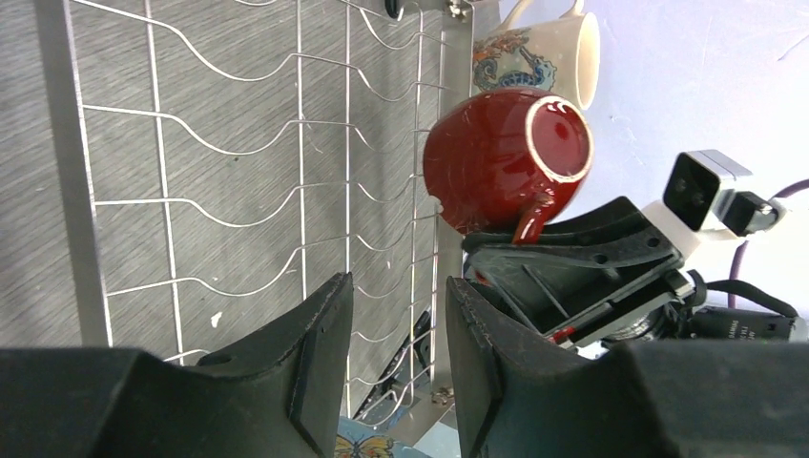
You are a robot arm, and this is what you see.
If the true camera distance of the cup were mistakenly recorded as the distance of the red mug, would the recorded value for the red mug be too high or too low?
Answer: too high
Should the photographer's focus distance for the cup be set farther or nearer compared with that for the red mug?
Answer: farther
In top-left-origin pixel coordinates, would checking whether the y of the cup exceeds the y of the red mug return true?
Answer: no
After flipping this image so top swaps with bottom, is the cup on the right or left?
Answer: right
